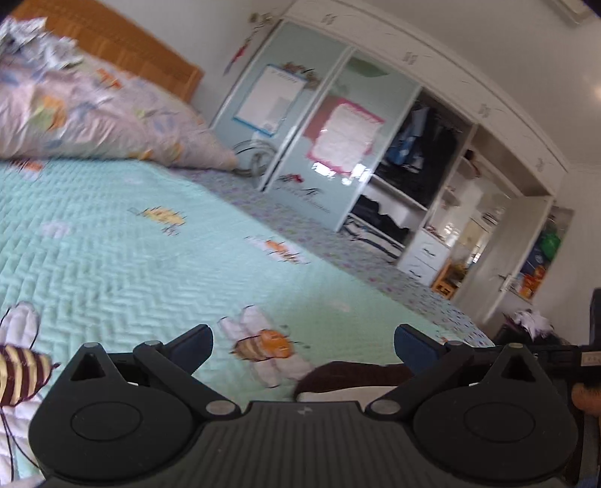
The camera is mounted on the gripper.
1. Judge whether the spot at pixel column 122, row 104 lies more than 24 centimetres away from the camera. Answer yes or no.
yes
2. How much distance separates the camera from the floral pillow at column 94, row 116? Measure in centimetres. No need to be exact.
49
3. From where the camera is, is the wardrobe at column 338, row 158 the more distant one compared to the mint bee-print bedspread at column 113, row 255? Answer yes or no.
yes
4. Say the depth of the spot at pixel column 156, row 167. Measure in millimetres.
804
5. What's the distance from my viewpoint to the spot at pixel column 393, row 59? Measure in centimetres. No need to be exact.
202
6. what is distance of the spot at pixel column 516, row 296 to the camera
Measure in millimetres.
2271
